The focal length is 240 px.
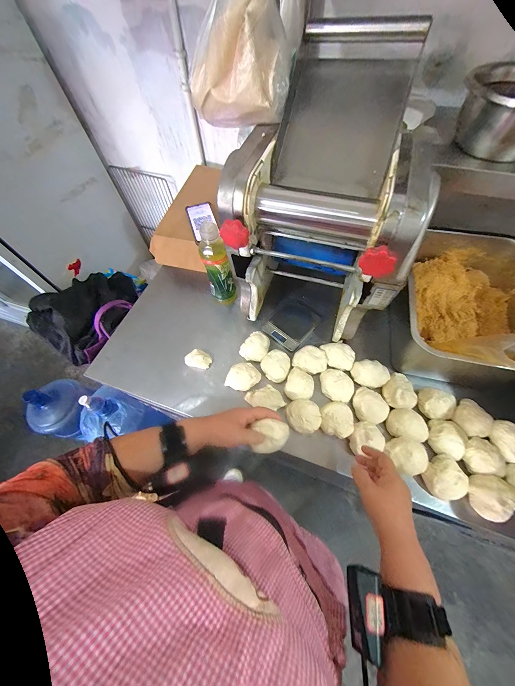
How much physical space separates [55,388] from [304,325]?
110.0 cm

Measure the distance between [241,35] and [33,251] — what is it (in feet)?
3.85

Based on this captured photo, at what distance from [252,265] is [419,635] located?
557mm

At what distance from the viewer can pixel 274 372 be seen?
1.818ft

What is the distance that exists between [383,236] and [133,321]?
65.2 cm

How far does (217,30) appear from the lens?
1.091 ft

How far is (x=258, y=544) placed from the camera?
310 millimetres

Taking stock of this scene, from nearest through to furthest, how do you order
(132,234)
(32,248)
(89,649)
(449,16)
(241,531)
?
1. (89,649)
2. (241,531)
3. (449,16)
4. (32,248)
5. (132,234)

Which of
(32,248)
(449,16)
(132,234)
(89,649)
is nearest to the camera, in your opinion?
(89,649)

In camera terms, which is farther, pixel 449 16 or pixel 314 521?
pixel 314 521

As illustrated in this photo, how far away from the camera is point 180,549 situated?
0.701 ft

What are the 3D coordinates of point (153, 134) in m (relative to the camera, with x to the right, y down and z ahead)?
(-0.371, -0.746, 0.870)

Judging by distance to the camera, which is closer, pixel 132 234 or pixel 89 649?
pixel 89 649

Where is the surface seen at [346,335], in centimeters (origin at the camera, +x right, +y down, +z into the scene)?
(20.6, -1.8, 56.4)

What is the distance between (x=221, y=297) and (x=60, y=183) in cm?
72.3

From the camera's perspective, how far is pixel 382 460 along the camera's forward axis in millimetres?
375

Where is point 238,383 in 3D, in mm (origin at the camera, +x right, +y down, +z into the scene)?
(-44, 91, 548)

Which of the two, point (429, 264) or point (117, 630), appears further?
point (429, 264)

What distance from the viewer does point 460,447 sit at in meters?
0.46

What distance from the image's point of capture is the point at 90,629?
15.2cm

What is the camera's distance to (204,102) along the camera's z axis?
1.358ft

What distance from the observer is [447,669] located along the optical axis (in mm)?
224

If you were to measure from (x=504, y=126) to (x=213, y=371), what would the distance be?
28.82 inches
